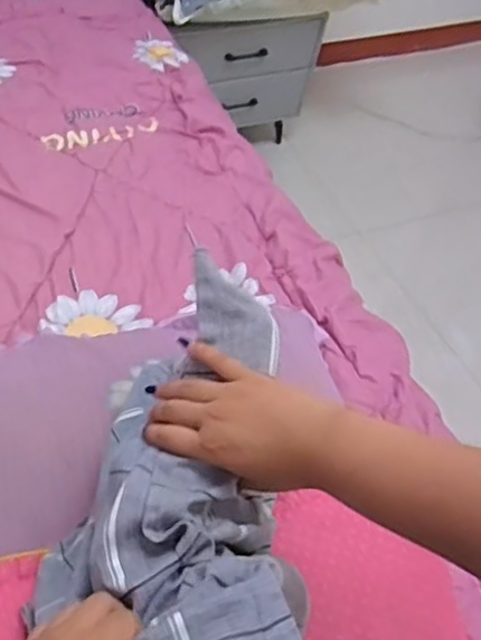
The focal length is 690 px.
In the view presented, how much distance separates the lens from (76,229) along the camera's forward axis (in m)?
1.161

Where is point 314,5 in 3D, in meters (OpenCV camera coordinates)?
(0.179, -0.800, 1.793)

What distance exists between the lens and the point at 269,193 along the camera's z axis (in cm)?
126.9

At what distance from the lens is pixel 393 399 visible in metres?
1.035

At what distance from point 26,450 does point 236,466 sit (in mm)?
364

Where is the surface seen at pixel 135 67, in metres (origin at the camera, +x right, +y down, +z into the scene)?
(-0.227, -0.540, 1.454)

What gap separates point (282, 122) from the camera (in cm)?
210.4

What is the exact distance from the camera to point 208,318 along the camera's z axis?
0.529 m

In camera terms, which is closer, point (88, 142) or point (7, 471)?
point (7, 471)

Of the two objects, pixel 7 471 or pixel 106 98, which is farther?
pixel 106 98

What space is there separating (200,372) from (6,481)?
338 millimetres

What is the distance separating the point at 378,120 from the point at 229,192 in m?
1.102

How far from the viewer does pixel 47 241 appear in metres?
1.125

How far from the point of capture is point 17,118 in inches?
51.76

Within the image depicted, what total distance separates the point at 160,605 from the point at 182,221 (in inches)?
33.14

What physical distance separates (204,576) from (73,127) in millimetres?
1076

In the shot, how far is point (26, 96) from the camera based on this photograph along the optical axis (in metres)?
1.349

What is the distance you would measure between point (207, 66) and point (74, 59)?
46.7 centimetres

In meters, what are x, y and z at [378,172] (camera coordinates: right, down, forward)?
(0.425, -0.473, 2.299)

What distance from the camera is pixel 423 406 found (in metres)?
1.037
